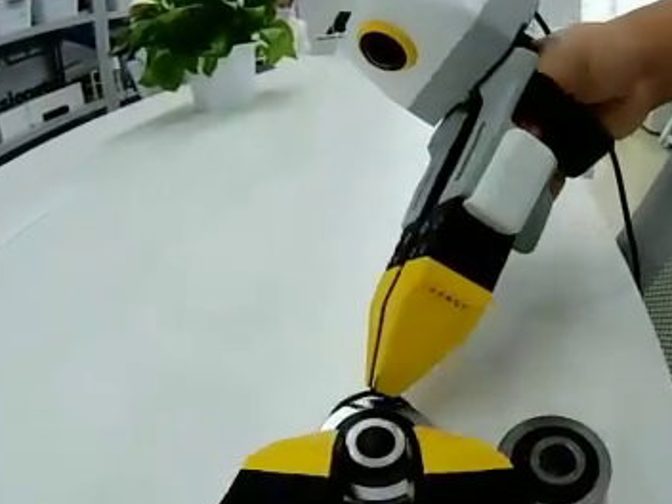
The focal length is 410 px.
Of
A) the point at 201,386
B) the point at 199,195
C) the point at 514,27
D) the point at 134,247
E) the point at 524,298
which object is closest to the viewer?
the point at 514,27

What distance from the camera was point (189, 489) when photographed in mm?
129

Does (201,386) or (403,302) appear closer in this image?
(403,302)

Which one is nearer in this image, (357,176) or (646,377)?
(646,377)

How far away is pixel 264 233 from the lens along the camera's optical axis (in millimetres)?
293

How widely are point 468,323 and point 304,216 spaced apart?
0.676ft

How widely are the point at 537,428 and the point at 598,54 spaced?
0.522 feet

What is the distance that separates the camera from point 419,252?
5.16 inches

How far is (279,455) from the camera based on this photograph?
9.1 cm

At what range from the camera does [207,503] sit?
0.408 feet

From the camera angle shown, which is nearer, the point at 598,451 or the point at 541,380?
the point at 598,451

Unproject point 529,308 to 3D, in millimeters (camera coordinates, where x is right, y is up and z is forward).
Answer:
(102, -31, 196)

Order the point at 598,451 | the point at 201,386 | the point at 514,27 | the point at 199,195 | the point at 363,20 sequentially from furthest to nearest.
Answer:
the point at 199,195 > the point at 201,386 > the point at 363,20 > the point at 514,27 > the point at 598,451

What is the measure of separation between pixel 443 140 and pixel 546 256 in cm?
11.4

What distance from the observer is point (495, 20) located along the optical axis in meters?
0.124

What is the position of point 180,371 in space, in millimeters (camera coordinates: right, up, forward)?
(-78, -58, 184)

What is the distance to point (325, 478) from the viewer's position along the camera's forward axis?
0.264ft

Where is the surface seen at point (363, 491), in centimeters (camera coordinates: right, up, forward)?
(0.7, -7.7, 11.4)

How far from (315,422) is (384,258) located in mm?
124

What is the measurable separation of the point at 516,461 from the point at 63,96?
2.668 meters

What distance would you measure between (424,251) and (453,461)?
66mm

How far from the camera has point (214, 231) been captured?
1.000ft

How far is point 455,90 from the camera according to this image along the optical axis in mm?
162
